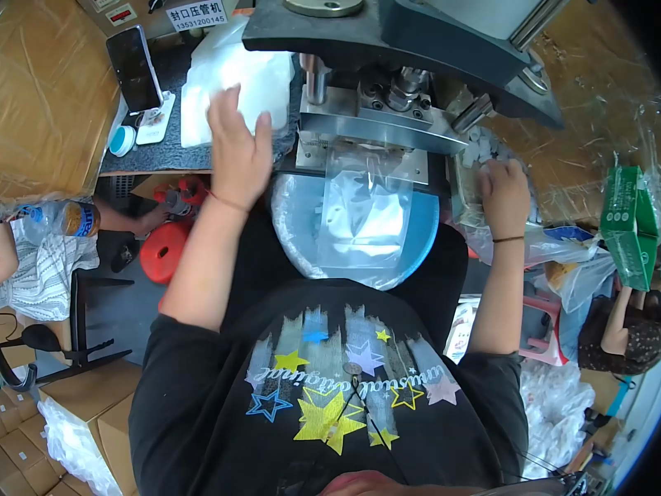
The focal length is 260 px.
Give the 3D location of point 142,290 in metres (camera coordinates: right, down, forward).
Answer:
(-0.902, 0.209, 0.984)

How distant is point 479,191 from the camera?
1.265 ft

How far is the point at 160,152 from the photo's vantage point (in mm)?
358

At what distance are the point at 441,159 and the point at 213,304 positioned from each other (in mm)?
457

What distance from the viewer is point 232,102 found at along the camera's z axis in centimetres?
24.8

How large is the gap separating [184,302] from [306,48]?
0.33 meters

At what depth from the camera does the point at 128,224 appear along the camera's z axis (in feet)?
2.84

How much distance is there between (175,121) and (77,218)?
40.8cm

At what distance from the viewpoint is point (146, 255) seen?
0.86 meters

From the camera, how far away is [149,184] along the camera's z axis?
77.8cm

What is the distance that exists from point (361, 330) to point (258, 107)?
0.39 meters

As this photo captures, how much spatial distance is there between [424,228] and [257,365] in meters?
0.46

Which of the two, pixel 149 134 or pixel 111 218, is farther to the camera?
pixel 111 218

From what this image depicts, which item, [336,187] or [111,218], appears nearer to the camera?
[336,187]

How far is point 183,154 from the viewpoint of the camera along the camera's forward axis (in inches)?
14.27

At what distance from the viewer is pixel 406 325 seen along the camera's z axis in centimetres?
40.9

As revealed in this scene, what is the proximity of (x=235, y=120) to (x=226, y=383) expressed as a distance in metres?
0.30

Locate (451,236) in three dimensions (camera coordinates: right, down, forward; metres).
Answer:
(0.305, -0.028, 0.593)

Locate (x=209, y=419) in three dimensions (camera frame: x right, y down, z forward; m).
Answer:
(-0.110, 0.166, 0.184)

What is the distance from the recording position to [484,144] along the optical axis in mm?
387
